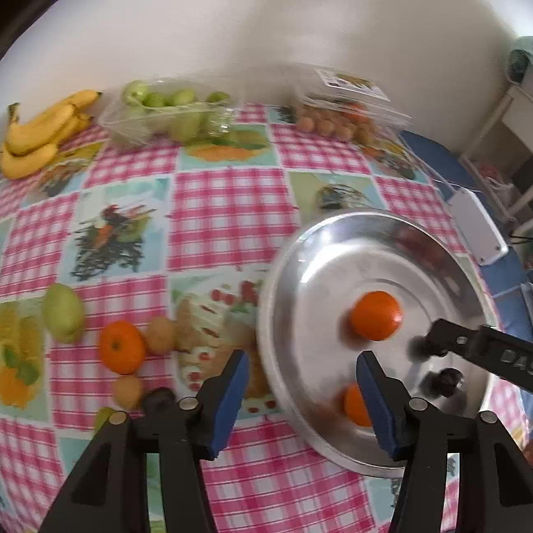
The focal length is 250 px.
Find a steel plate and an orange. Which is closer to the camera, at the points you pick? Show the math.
Steel plate: pixel (349, 254), depth ≈ 23.8 cm
Orange: pixel (376, 315), depth ≈ 18.3 cm
Compare the depths: 18.3 < 23.8
Answer: orange
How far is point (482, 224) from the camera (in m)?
0.287
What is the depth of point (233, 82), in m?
0.302
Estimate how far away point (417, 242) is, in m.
0.247
